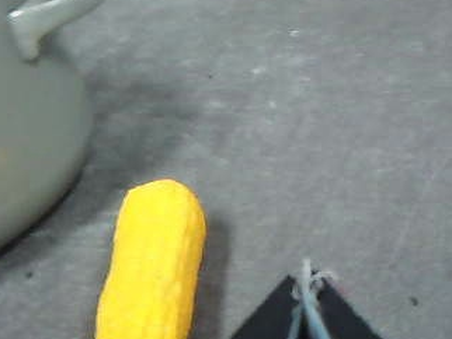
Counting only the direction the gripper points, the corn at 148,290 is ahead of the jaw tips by 12.2 centimeters.
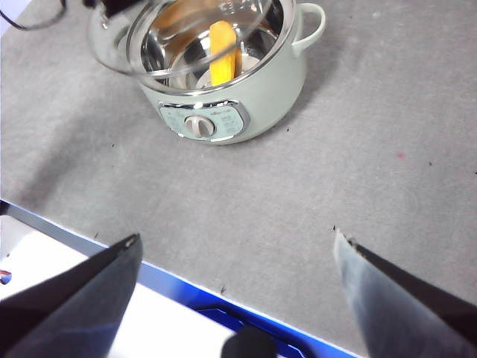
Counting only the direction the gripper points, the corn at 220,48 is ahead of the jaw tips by 42.2 centimeters.
